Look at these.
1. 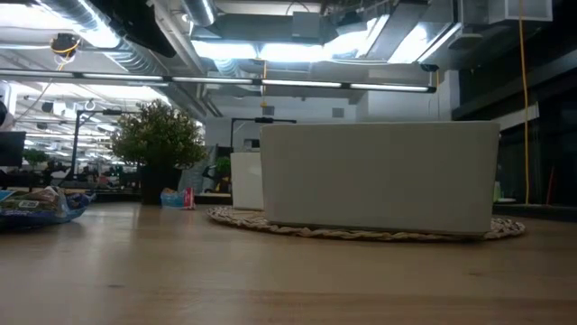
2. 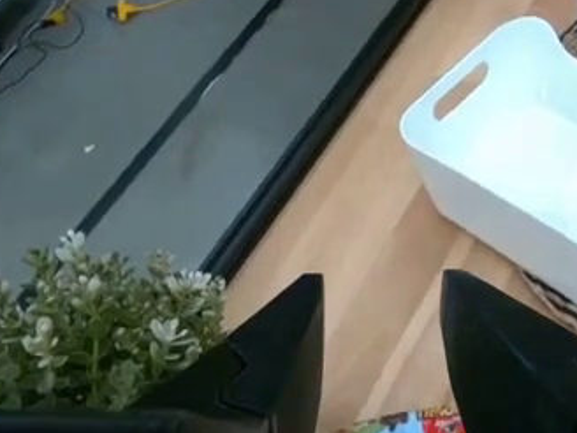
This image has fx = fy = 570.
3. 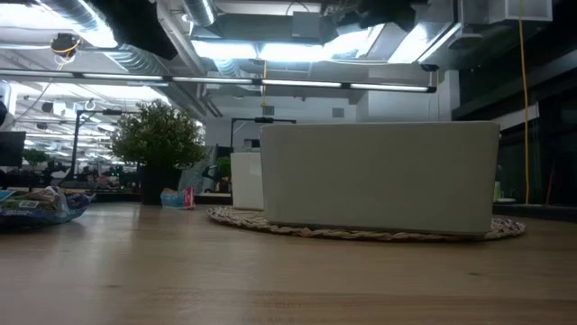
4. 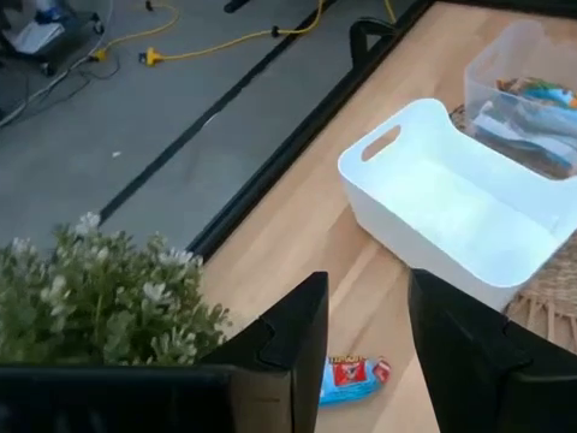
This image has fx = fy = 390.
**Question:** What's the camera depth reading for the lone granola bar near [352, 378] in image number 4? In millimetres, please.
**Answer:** about 317mm

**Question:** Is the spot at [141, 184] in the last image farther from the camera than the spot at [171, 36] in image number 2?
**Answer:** no

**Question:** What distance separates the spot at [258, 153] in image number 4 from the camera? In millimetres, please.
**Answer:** about 1985mm

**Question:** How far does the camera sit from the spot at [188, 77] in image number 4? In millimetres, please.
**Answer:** about 2572mm

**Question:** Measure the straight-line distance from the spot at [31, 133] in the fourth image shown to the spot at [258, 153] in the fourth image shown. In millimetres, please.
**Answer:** about 1555mm

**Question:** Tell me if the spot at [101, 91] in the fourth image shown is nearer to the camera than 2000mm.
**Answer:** no

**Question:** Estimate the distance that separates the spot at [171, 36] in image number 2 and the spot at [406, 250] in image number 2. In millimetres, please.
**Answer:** about 2414mm

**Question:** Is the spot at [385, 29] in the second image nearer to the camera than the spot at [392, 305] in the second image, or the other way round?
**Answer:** the spot at [392, 305] in the second image

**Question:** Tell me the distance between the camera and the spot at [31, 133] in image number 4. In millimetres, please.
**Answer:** about 2538mm

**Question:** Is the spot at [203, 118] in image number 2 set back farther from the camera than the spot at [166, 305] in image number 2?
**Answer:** yes

